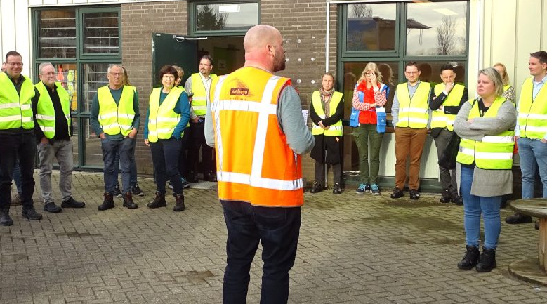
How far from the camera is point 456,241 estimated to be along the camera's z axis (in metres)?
7.78

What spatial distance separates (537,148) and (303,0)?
4556 mm

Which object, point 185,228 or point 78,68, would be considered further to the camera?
point 78,68

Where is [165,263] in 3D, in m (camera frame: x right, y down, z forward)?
(-1.04, 1.07, 6.65)

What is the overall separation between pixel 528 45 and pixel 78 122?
799cm

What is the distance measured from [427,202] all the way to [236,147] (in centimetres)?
658

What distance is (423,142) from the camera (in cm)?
1044

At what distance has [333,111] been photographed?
10787mm

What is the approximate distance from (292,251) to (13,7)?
10.9 meters

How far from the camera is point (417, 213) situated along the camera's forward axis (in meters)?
9.44

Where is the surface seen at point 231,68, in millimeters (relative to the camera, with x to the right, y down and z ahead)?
(-946, -1874, 15622)

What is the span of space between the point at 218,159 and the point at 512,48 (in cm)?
706

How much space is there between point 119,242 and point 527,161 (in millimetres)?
5001

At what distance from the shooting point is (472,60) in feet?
34.4

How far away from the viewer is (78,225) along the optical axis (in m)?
8.36

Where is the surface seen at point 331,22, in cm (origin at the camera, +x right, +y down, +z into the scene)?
(93, -207, 1115)

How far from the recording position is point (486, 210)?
6416 mm

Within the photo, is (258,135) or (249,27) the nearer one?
(258,135)

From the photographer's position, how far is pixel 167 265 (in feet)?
21.7

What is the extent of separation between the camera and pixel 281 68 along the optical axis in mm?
4362

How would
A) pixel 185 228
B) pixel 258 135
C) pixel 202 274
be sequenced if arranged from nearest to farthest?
pixel 258 135, pixel 202 274, pixel 185 228

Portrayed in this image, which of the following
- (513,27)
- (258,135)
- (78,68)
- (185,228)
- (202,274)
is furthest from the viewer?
(78,68)

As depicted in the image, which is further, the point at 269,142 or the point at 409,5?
the point at 409,5
